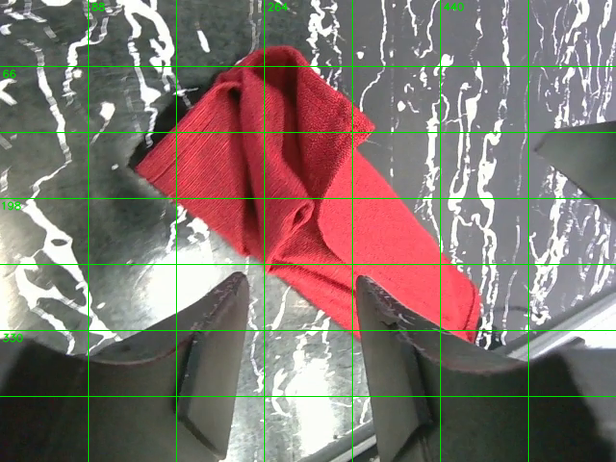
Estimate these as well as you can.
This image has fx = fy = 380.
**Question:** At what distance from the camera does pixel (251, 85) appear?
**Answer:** 17.3 centimetres

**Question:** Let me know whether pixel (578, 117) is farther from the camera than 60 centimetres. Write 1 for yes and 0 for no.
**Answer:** 0

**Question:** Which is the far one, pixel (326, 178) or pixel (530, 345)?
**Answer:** Pixel (530, 345)

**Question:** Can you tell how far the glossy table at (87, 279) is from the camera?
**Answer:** 18.4 centimetres

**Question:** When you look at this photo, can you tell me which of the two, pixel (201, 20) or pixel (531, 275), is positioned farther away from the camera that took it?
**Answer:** Pixel (531, 275)

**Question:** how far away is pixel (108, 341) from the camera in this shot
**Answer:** 19.6 centimetres

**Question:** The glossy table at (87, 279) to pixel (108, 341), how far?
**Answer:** 3.6 centimetres

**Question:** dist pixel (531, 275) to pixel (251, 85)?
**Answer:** 38.9 centimetres

